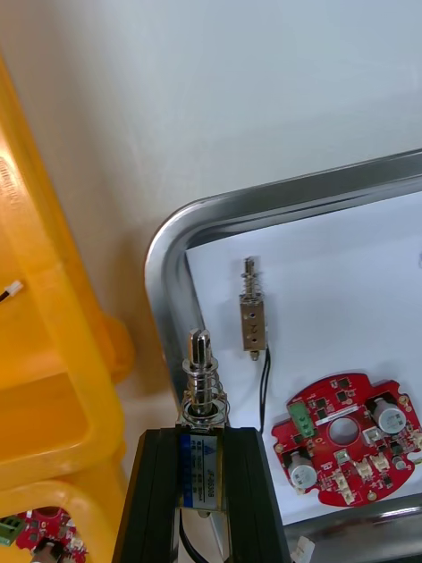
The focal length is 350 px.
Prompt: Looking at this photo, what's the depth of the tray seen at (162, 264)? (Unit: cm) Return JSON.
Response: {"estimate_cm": 17.4}

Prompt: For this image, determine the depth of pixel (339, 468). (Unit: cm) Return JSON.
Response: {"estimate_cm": 23.1}

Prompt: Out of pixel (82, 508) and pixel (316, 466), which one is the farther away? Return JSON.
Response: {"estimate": "pixel (316, 466)"}

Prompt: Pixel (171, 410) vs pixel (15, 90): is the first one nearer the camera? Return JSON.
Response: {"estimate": false}

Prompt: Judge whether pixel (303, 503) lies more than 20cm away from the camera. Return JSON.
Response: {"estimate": true}

